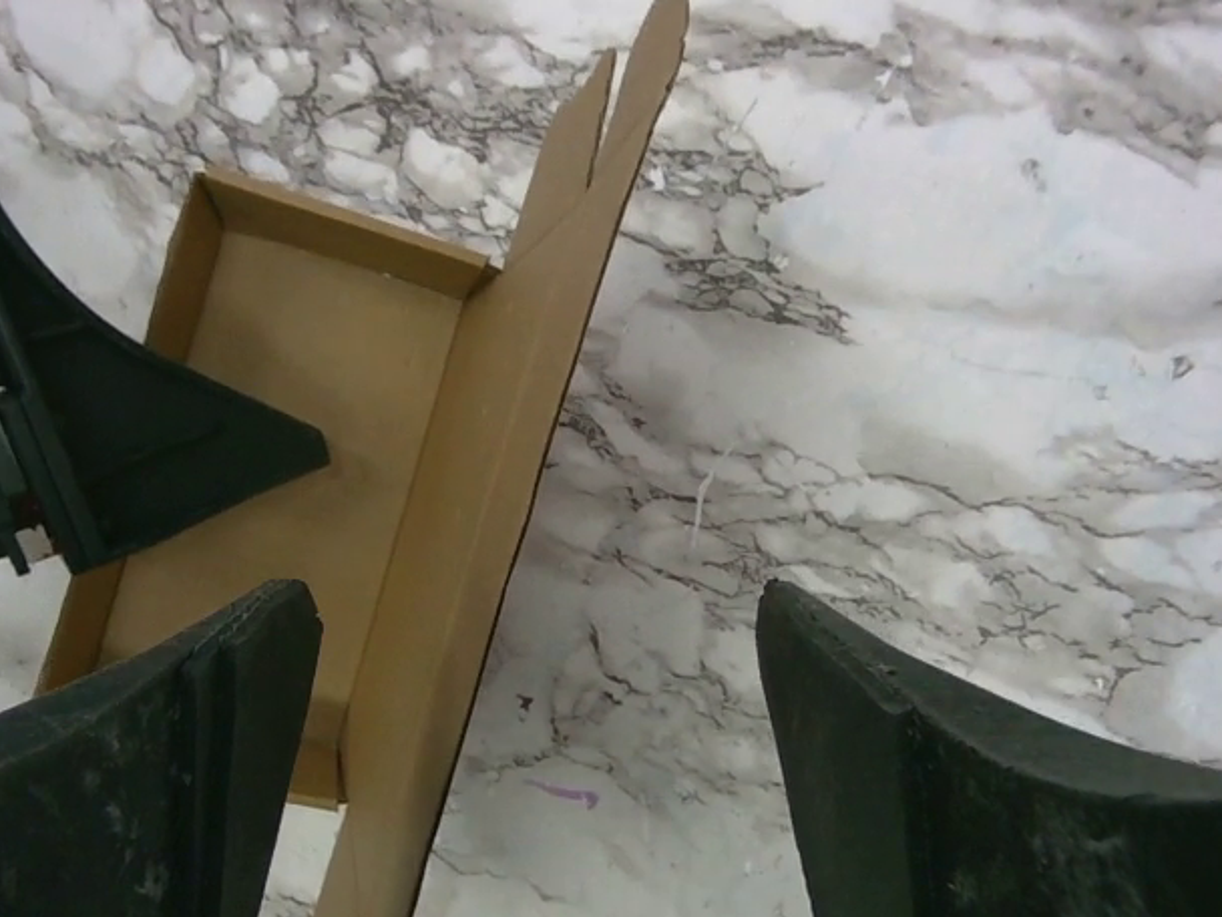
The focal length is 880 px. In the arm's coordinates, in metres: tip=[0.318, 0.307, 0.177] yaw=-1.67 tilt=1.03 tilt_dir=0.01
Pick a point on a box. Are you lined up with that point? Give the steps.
Box: pixel (360, 322)
Where the gripper would land if it went straight down: (638, 608)
Error right in the image: about -0.098 m
Error up in the image: about 0.105 m
Image right, in the arm's axes = (cos(yaw), sin(yaw)) = (cos(-1.67), sin(-1.67)) = (-0.099, -0.995)
Image up, in the arm's axes = (-sin(yaw), cos(yaw)) = (0.995, -0.099)
Move = error right * image right + error up * image up = -0.098 * (-0.099, -0.995) + 0.105 * (0.995, -0.099) = (0.114, 0.087) m
Target = tip + move = (0.318, 0.307) + (0.114, 0.087) = (0.432, 0.394) m
Length of the move = sqrt(0.114^2 + 0.087^2) = 0.143 m
Lined up (within 0.02 m)? 0.143 >= 0.02, so no
